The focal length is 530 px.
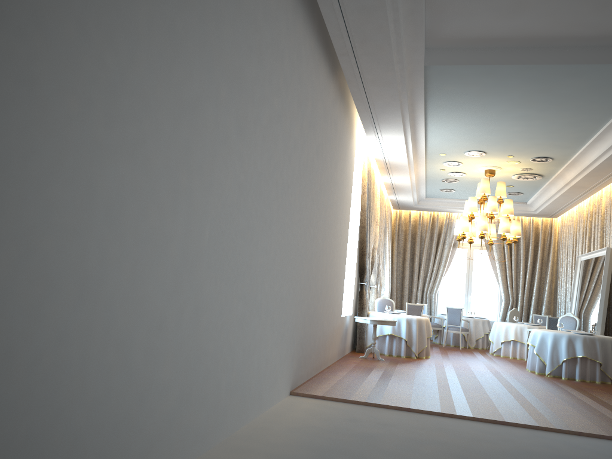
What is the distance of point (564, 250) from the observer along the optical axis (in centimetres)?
1538

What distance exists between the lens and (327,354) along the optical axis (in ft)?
27.5

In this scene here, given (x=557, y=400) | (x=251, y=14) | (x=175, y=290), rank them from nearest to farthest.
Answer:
(x=175, y=290)
(x=251, y=14)
(x=557, y=400)

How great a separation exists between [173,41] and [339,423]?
12.1 feet

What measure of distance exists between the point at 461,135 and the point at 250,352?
6.91 metres

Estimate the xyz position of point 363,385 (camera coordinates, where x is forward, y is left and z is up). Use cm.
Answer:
(706, -76, -207)

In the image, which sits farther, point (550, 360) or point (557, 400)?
point (550, 360)

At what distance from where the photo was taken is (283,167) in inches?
208

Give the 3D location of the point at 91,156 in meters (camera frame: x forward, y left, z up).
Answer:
(2.33, 0.94, 0.32)

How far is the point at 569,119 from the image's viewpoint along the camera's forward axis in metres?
8.63

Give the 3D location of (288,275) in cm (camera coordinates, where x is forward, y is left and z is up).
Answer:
(576, 19, -50)

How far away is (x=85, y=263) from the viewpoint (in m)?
2.34

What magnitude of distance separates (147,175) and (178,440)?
1723 mm

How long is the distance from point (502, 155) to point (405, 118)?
3.40 metres

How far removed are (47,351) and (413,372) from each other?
24.6 feet

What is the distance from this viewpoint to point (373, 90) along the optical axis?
7.48m

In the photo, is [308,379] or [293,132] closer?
[293,132]

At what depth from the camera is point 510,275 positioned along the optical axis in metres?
16.2

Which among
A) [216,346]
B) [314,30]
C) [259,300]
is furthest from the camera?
[314,30]

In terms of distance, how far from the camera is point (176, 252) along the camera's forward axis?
317 cm

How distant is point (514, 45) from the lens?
6842mm

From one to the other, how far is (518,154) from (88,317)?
10.1 metres
